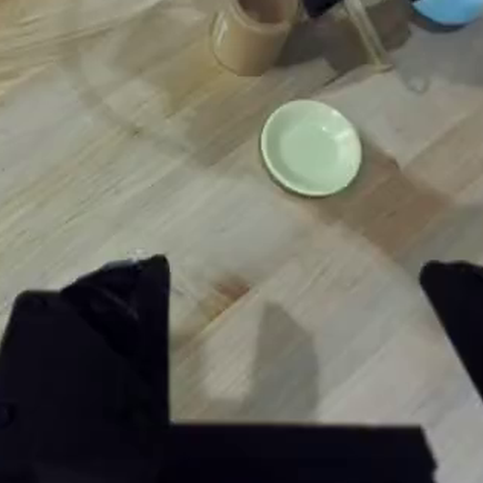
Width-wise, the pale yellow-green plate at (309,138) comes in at 7.9 cm.
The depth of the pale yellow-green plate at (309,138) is 43.6 cm.
